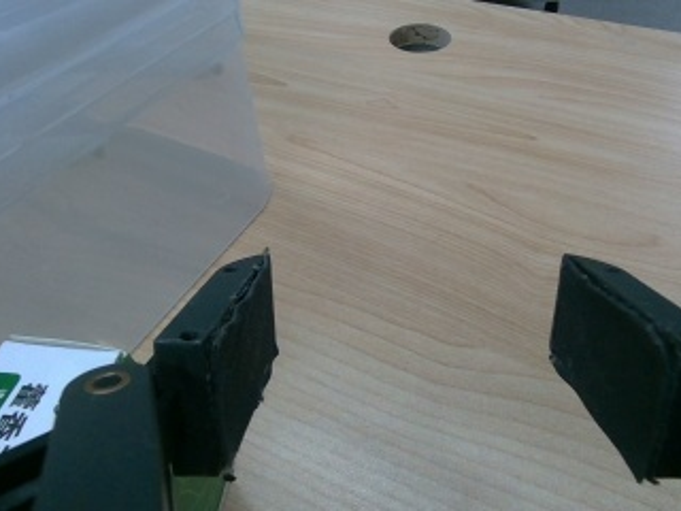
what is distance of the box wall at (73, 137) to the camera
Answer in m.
Close to 0.144 metres.
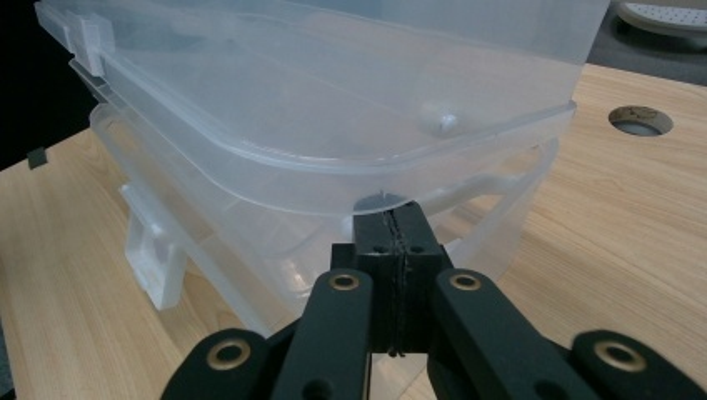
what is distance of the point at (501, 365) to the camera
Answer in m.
Close to 0.050 metres.
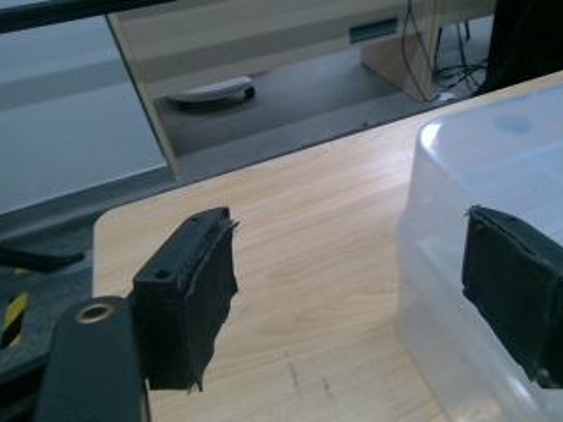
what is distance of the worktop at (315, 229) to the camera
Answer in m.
Close to 0.399 metres.
